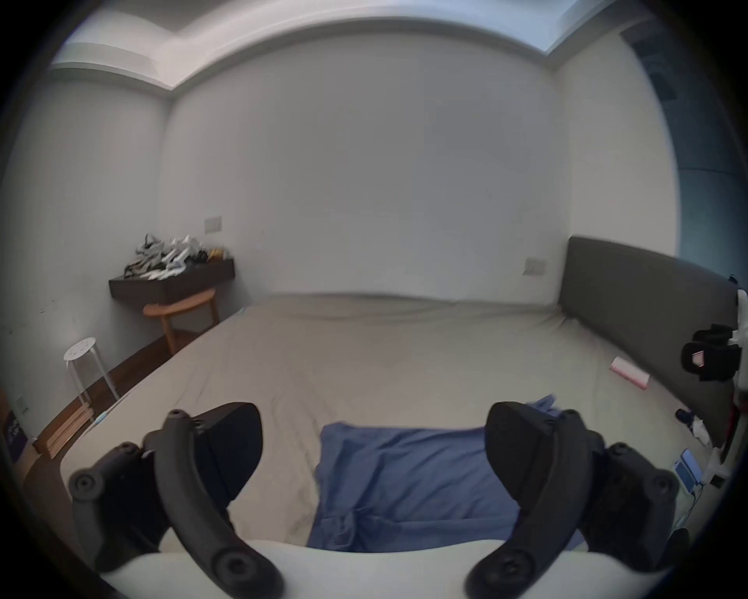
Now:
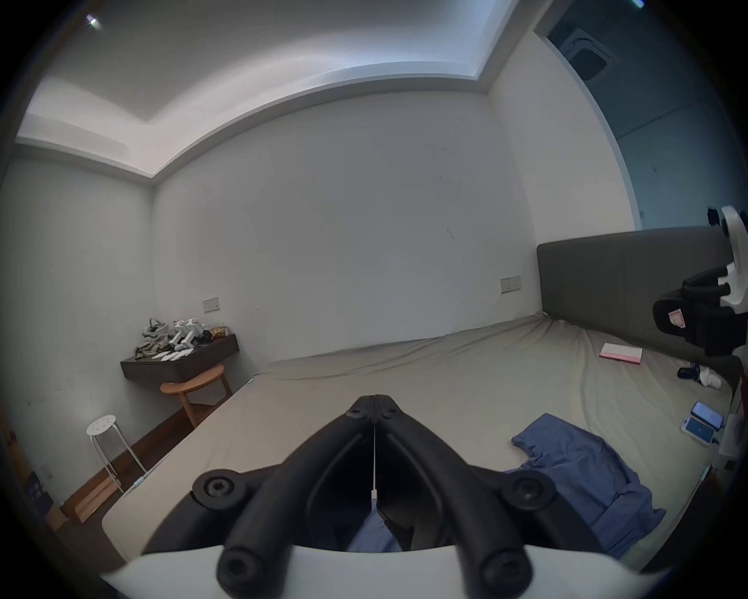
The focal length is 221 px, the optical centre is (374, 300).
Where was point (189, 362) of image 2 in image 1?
[178, 283]
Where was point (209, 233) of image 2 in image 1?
[224, 148]
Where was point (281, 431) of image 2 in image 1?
[265, 372]
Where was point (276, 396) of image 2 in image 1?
[266, 330]
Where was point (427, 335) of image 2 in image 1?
[438, 297]
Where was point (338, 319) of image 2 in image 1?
[348, 259]
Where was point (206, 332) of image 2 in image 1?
[202, 253]
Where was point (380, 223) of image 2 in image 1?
[416, 166]
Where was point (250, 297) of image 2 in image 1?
[256, 221]
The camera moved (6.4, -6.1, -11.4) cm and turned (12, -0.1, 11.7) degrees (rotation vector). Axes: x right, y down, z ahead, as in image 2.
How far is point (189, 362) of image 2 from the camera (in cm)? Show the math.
Same point in image 1: (178, 283)
Lens distortion: too large to triangulate
Depth by eye ≈ 96.1 cm
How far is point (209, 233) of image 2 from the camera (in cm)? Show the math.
Same point in image 1: (224, 148)
Lens distortion: too large to triangulate
Depth by eye ≈ 136.4 cm
